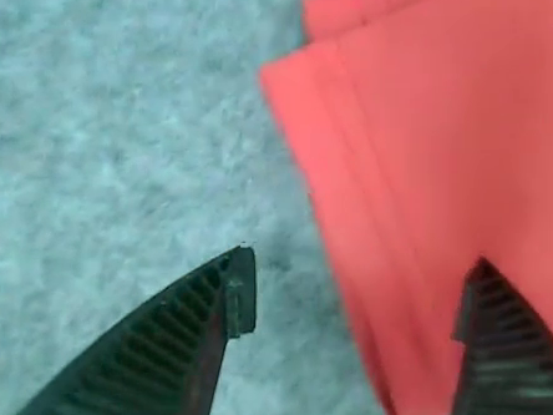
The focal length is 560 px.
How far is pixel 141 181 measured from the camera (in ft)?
0.46

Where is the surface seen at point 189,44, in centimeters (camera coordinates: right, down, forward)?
(-1.9, -3.6, 12.3)

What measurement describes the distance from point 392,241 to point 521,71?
0.169ft

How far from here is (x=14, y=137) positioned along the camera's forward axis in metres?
0.13

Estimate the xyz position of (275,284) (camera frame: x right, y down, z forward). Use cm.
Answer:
(0.0, 2.1, 15.6)

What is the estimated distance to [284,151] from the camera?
0.14 meters

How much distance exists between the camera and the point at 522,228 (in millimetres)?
142

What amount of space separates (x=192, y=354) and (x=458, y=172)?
7.7 centimetres

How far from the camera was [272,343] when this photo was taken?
166mm

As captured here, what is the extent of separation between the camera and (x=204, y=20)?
120 mm

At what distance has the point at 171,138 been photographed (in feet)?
0.44

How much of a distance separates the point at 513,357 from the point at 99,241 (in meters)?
0.10

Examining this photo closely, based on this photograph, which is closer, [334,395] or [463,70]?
[463,70]

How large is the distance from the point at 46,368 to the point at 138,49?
10.1 centimetres

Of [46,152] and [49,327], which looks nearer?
[46,152]

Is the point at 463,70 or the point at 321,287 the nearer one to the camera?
the point at 463,70

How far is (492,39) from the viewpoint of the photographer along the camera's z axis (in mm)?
119
